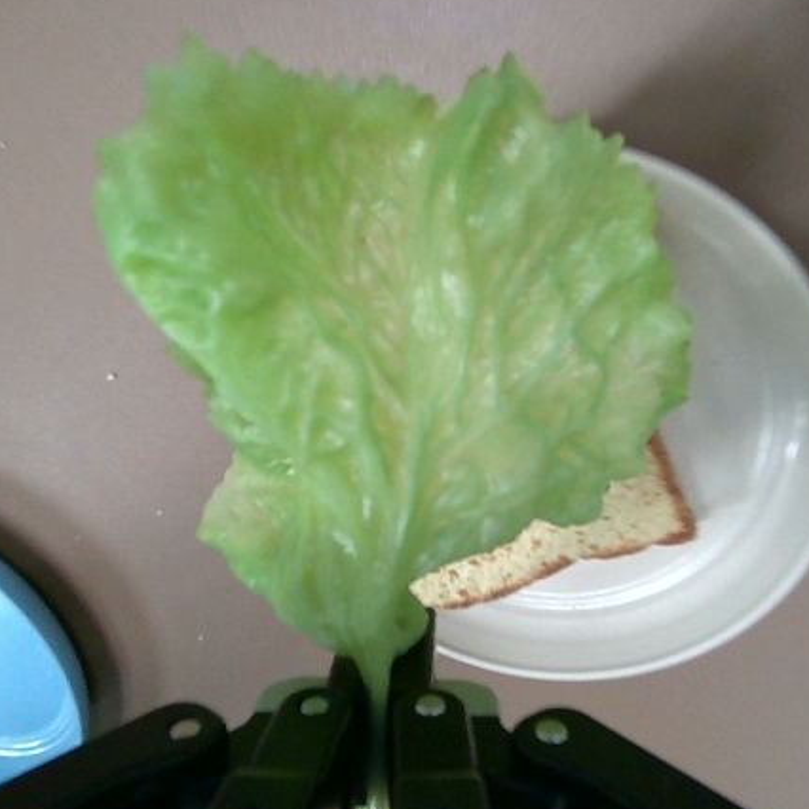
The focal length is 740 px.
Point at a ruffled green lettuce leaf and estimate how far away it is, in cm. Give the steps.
Pixel: (399, 363)
Edges: (171, 65), (573, 524)
Span in the image = sqrt((573 - 171)**2 + (524 - 65)**2) = 610 px
Actual span ~ 10.5 cm
Depth = focal length * actual span / span in the image = 740 * 10.5 / 610 = 12.7 cm
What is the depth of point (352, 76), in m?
0.241
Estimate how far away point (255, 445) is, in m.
0.124
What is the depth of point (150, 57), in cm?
25.4
